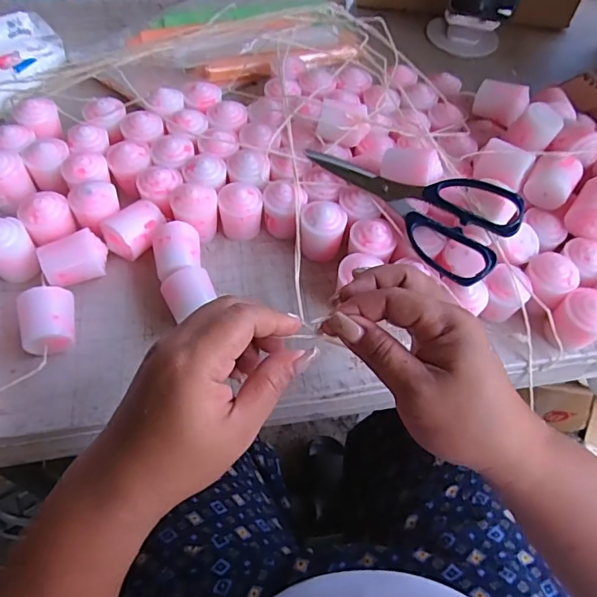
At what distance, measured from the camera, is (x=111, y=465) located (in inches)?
9.20

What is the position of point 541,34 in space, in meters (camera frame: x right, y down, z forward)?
(0.335, -0.365, 0.674)

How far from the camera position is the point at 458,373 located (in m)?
0.235

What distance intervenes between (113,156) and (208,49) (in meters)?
0.168

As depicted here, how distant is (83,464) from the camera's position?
0.795ft

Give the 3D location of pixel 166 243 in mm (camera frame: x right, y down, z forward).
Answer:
(-105, -44, 390)

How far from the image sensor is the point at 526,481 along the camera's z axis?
240 mm

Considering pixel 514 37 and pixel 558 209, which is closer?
pixel 558 209

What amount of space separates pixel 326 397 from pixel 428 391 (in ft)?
0.471

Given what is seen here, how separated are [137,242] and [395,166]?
22.2 centimetres

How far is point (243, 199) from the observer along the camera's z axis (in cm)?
41.0

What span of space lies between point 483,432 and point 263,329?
118 millimetres

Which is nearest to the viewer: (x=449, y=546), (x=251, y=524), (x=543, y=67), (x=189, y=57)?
(x=449, y=546)

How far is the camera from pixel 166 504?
0.763 feet

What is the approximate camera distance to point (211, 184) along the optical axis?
42.6cm

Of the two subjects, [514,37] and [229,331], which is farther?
[514,37]

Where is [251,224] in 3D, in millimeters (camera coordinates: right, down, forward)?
(-40, -64, 421)

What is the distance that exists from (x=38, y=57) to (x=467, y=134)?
0.465 meters

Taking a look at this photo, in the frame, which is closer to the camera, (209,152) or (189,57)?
(209,152)

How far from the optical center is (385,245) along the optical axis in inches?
15.39

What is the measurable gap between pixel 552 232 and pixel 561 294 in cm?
6.5

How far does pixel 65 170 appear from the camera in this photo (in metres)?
0.420

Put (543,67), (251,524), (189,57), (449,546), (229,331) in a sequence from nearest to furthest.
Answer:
(229,331) → (449,546) → (251,524) → (189,57) → (543,67)
